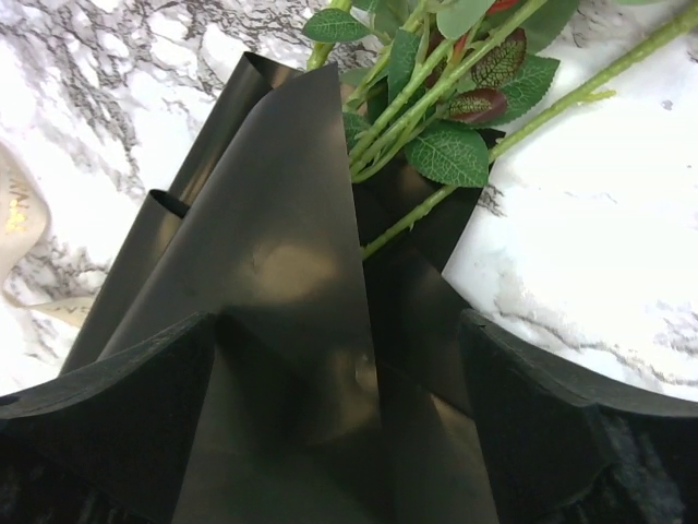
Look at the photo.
Q: A gripper heading camera-left to come level with the marble near (x=112, y=82) halts here. Which error is this, stopped short or overshot?
A: stopped short
Q: Suppose the marble near (x=112, y=82) gets flicked horizontally so it leaves the picture as soon as possible. Does it go right or left?
A: left
